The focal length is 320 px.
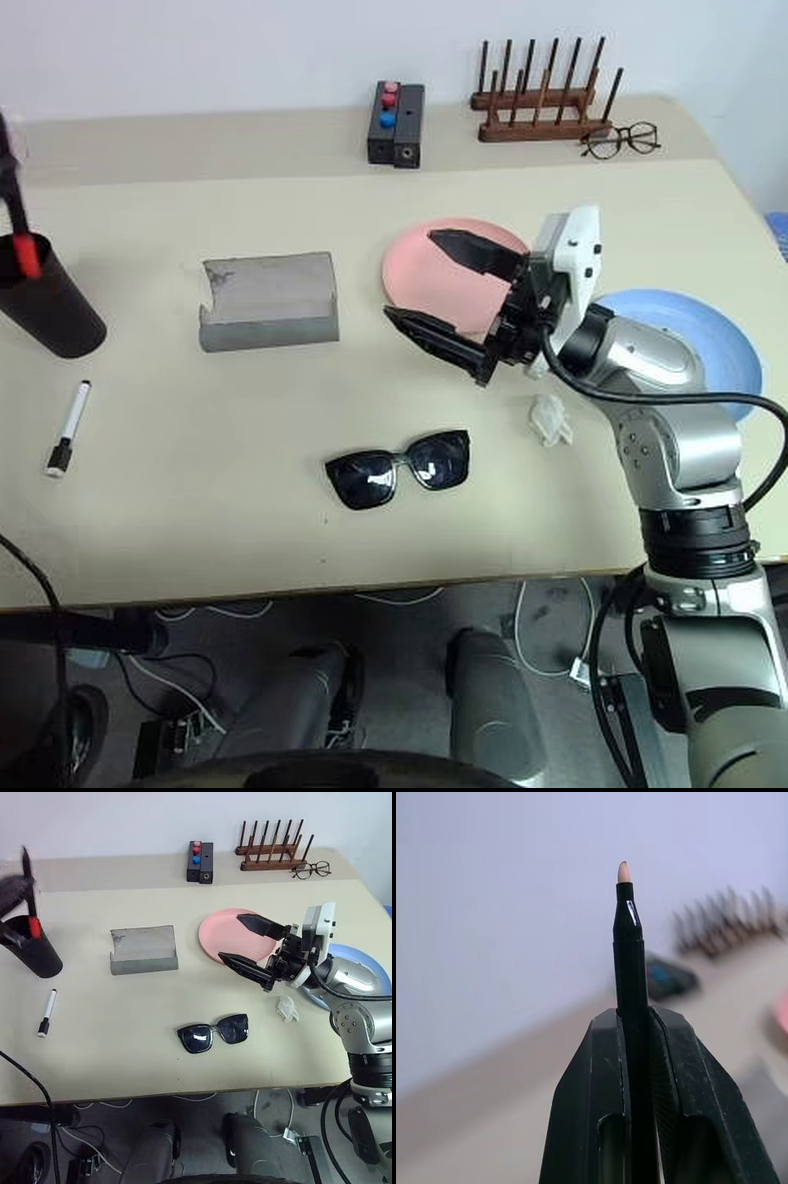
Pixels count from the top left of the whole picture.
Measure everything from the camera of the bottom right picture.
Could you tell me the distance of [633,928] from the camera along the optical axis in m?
0.094

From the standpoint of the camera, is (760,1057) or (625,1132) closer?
(625,1132)

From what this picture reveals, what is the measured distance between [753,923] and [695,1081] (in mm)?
867

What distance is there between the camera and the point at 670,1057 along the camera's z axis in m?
0.069

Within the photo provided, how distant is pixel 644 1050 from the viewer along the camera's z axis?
9.0 cm

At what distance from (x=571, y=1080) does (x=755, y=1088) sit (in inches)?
13.99

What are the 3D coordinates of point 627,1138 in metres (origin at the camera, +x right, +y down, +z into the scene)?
(0.007, 0.029, 0.060)

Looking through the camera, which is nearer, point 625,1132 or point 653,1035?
point 625,1132

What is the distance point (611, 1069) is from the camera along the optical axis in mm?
68

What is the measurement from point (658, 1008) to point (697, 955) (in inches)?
27.60

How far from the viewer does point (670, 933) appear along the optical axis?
0.763 meters

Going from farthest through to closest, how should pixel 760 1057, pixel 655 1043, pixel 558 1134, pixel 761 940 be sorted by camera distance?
pixel 761 940
pixel 760 1057
pixel 655 1043
pixel 558 1134

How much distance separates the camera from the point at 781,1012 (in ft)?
1.421

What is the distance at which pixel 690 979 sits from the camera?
58.2 cm

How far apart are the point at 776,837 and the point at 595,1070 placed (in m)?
1.008

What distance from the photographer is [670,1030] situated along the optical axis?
79 millimetres

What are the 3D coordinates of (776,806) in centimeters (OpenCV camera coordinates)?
(48.0, -47.5, 81.0)
